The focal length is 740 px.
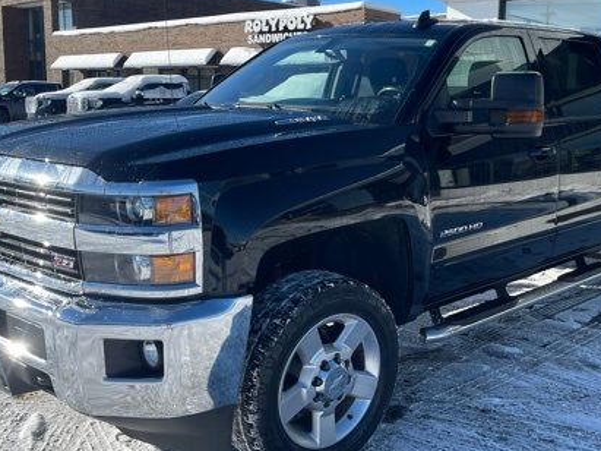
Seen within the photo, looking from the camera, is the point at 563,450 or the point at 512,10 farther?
the point at 512,10

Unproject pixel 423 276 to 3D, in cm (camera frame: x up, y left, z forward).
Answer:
(-24, -58, 344)

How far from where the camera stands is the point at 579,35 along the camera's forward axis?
4.66 m

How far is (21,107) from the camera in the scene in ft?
88.9

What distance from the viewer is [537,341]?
4.59 metres

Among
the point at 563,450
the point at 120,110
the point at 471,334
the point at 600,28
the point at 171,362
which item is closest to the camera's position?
the point at 171,362

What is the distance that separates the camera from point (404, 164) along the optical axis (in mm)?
3268

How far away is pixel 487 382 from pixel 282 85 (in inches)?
78.8

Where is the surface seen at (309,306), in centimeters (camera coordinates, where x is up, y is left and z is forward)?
(-31, -4, 284)

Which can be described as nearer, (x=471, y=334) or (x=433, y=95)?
(x=433, y=95)

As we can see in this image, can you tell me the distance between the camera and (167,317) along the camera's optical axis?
8.35 ft

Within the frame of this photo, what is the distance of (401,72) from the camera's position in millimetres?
3656

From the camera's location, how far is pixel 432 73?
11.6ft

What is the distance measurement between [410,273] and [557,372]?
1.33 meters

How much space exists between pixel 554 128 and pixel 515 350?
1369 mm

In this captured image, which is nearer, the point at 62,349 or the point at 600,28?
the point at 62,349

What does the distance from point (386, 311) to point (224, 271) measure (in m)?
0.85

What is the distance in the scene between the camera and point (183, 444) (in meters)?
2.73

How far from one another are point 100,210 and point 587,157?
10.0ft

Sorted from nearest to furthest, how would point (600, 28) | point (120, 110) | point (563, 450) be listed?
point (563, 450) → point (120, 110) → point (600, 28)

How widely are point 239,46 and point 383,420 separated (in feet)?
85.0

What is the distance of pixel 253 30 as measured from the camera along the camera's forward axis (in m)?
27.5

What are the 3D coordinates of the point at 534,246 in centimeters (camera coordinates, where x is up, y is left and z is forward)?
(-12, -135, 415)
